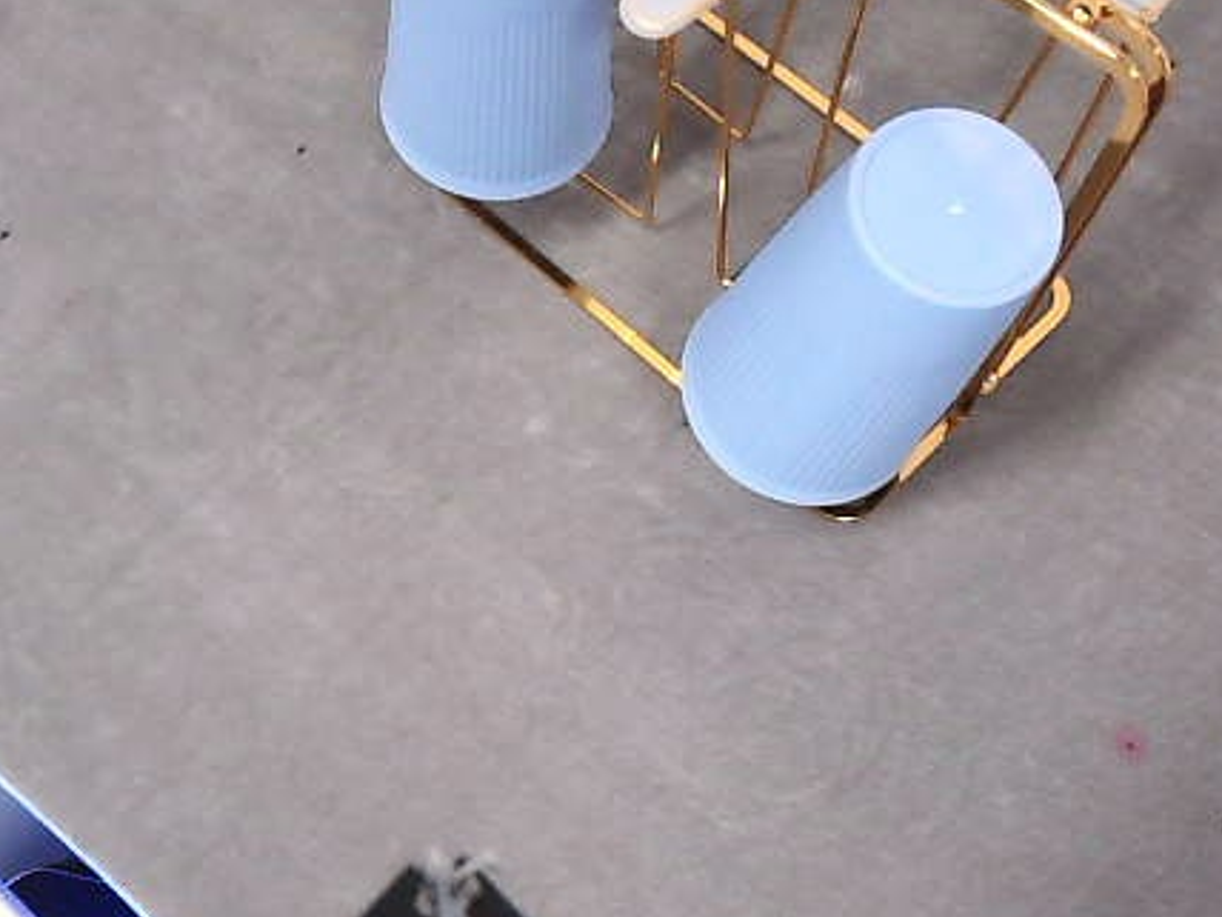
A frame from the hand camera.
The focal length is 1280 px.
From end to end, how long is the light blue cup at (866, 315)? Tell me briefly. The longest visible dimension of the light blue cup at (866, 315) is 4.9 in.
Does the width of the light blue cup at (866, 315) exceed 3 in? No
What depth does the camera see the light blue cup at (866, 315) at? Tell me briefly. The light blue cup at (866, 315) has a depth from the camera of 13.0 in.
